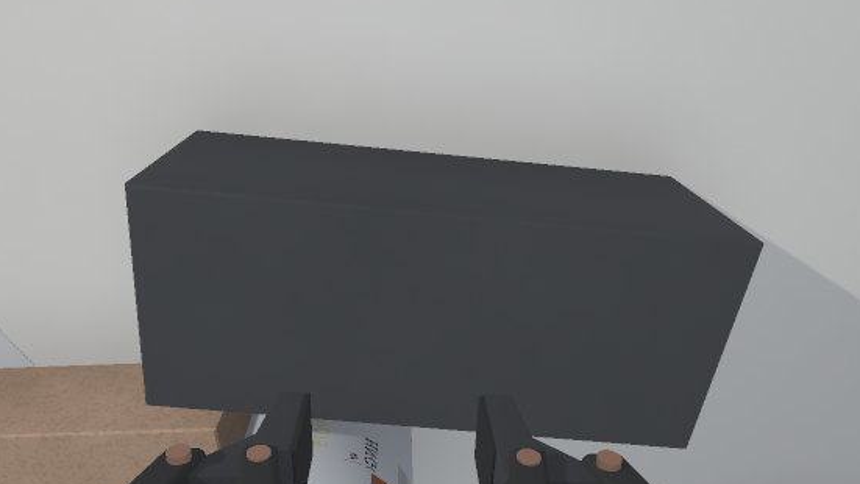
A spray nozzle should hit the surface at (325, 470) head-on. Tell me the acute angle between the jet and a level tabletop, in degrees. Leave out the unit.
0
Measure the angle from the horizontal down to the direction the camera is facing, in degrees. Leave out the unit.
69
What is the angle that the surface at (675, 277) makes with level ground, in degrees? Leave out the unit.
0
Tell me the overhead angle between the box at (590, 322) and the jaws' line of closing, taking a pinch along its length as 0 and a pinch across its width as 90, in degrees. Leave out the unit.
5
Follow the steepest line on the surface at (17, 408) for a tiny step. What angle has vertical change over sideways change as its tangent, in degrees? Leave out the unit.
90
